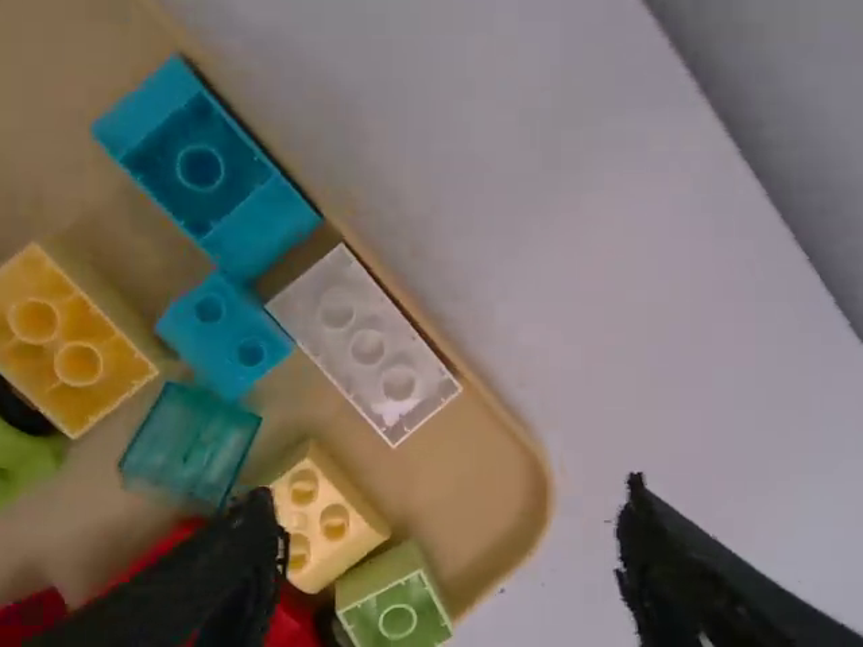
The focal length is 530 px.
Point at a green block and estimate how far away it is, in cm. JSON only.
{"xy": [395, 601], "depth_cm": 18.2}
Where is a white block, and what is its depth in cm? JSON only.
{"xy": [362, 347], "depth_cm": 17.6}
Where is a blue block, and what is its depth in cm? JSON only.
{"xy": [211, 175], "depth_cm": 15.3}
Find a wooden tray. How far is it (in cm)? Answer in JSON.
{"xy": [519, 541], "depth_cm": 20.7}
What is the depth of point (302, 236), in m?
0.173
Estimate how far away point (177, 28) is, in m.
0.159
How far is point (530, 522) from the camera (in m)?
0.206
